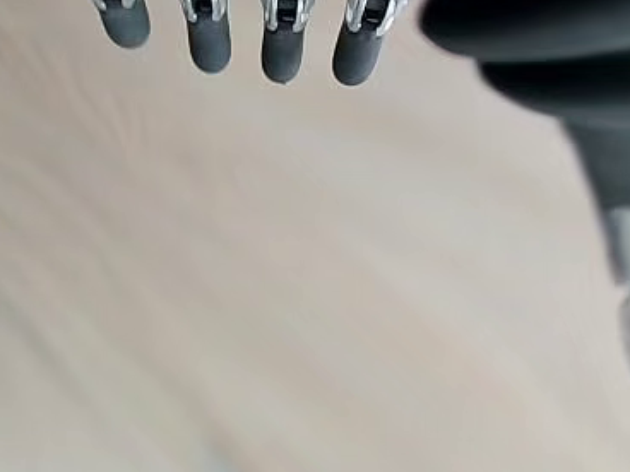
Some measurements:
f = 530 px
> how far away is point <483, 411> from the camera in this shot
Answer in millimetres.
378 millimetres.
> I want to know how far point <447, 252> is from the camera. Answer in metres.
0.373 metres.
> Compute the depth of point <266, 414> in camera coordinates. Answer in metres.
0.460 metres.
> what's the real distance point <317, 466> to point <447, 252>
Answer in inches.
8.1 inches.
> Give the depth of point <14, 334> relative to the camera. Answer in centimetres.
62.0 centimetres.
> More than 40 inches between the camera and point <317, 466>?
No.
